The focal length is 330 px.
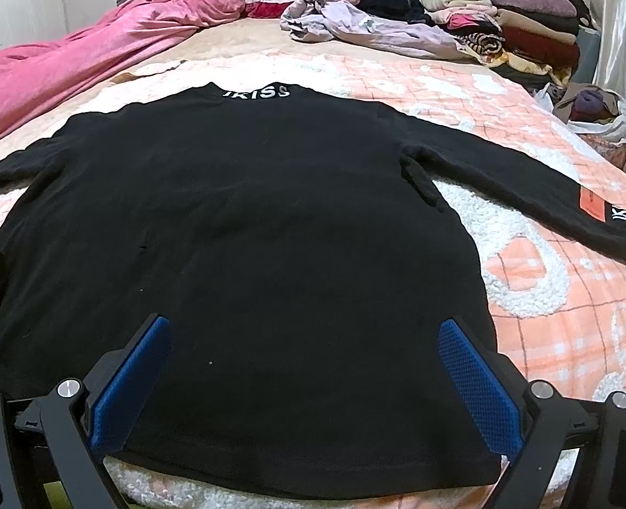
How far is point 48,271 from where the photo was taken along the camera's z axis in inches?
7.78

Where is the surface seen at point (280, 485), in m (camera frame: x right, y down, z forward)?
(-0.015, 0.111, 0.130)

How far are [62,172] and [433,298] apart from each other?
37.1cm

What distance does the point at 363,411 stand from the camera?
0.502ft

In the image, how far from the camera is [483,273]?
220 mm

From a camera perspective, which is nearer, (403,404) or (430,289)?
(403,404)

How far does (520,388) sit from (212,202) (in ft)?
0.769

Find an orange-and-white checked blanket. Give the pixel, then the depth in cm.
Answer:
[578,304], 19.3 cm

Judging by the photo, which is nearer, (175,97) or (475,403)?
(475,403)

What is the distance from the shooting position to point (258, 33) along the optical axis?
3.229 ft

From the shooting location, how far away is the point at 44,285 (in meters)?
0.191

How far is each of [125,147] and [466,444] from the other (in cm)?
40.0

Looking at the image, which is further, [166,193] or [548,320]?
[166,193]

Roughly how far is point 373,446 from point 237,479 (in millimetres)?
67

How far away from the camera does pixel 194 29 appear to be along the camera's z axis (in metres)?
1.068

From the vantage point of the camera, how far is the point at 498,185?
0.877 feet

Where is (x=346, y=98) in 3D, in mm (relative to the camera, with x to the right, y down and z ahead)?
(47, -212, 416)

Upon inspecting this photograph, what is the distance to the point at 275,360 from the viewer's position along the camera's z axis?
172mm
